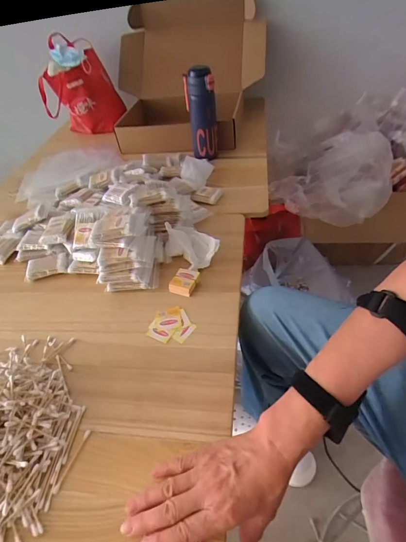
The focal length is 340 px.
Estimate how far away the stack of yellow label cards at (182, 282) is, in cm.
60.5
